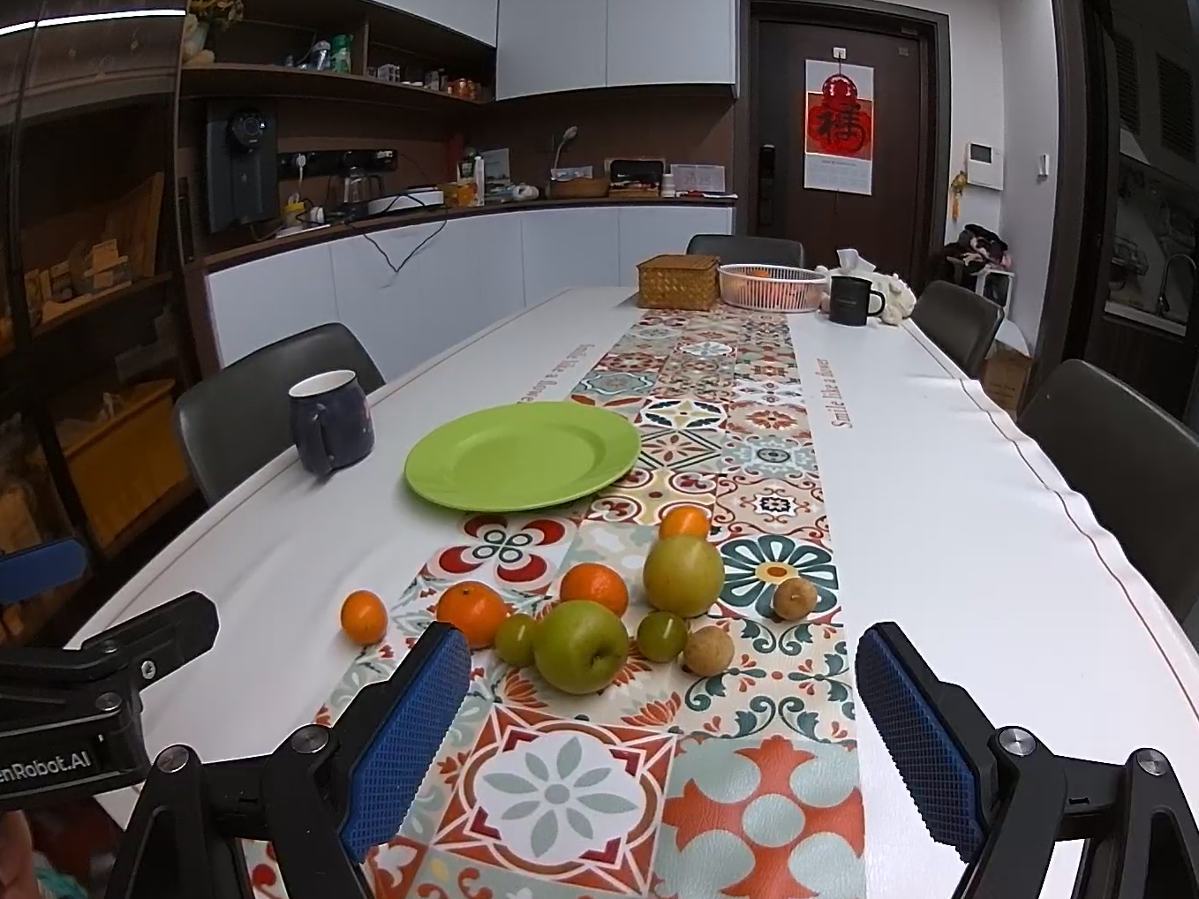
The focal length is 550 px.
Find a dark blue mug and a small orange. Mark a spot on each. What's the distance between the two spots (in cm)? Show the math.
Dark blue mug: pixel (334, 433), depth: about 46.9 cm
Small orange: pixel (589, 580), depth: about 30.2 cm
Offset across the image: about 30.1 cm
Depth offset = 46.9 - 30.2 = 16.7 cm
Total distance = sqrt(offset across the image^2 + depth offset^2) = sqrt(30.1^2 + 16.7^2) = 34.4 cm
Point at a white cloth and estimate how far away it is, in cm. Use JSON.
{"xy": [961, 536], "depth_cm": 39.7}
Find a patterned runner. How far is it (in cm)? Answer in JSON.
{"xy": [657, 839], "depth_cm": 19.7}
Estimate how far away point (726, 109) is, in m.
1.99
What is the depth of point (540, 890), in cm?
17.2
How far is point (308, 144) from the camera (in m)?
1.26
